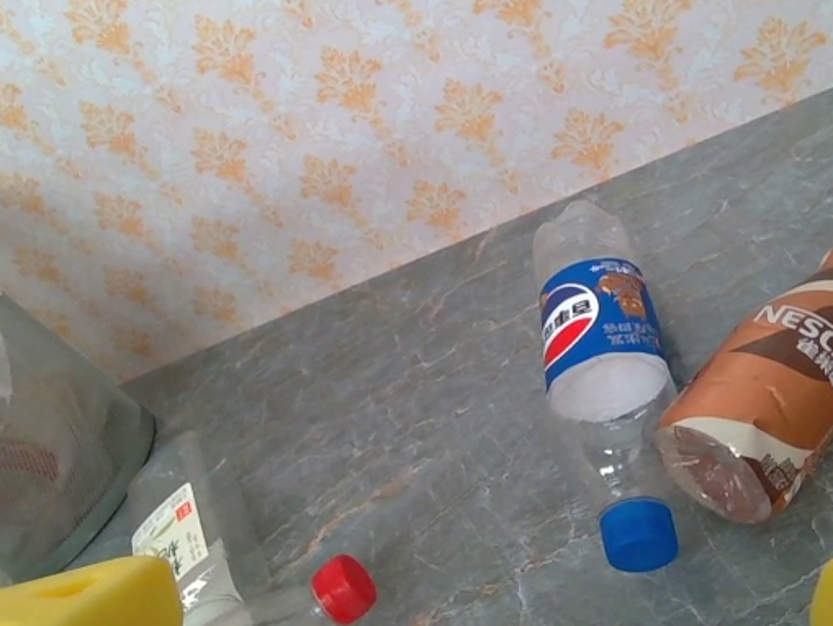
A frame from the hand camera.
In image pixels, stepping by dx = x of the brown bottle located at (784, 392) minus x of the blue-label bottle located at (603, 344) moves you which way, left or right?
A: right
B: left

A

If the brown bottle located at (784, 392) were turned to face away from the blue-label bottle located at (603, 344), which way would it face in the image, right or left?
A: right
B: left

A

